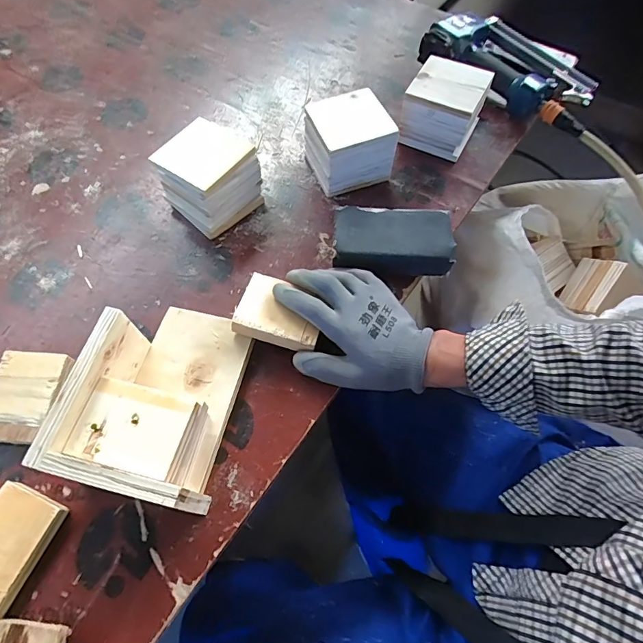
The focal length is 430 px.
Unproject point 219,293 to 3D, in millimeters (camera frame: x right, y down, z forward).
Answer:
(-120, -33, 503)

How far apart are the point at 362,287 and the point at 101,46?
2.036 ft

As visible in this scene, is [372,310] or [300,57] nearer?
[372,310]

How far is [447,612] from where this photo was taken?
1.500 ft

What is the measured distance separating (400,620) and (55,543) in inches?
14.19

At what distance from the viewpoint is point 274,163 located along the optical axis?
0.584m

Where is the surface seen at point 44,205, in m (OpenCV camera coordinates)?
(-0.364, -0.152, 0.560)

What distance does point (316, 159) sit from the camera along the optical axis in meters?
0.550

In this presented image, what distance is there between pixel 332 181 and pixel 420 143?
154 millimetres

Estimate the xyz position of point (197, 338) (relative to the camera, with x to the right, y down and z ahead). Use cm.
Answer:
(-13.3, 1.8, 46.2)

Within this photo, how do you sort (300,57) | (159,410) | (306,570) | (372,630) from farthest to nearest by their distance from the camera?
(306,570), (300,57), (372,630), (159,410)

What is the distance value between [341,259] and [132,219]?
0.913 ft

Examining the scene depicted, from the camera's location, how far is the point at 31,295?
0.501 m

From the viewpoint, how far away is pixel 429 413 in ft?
1.939

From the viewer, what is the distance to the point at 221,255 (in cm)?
52.5

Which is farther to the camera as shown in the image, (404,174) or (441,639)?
(404,174)

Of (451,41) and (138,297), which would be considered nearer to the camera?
(138,297)

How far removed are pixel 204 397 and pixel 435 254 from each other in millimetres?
292

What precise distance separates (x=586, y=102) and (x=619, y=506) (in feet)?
1.874

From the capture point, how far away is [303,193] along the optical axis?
22.24 inches

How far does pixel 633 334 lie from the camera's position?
383mm

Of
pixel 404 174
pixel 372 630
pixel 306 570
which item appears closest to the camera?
pixel 372 630

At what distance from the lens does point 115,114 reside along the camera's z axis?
24.59 inches
